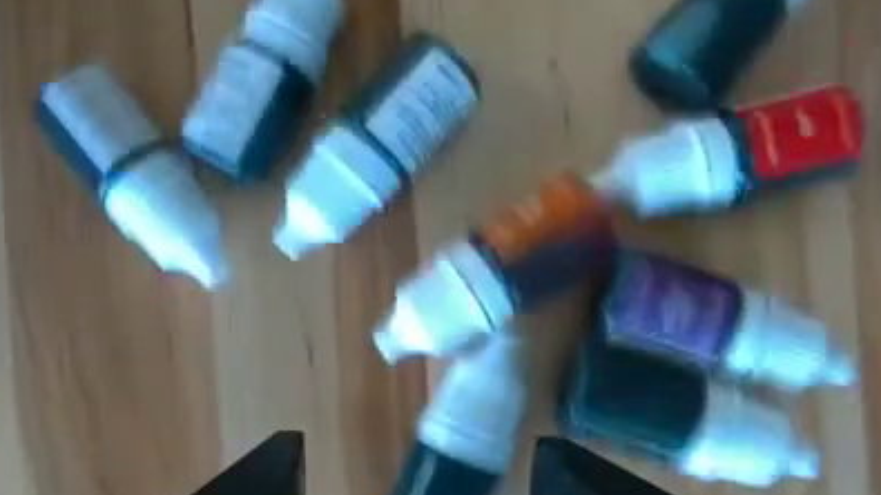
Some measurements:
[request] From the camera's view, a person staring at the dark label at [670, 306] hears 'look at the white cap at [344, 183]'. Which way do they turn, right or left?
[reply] left
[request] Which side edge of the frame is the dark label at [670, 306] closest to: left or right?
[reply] right
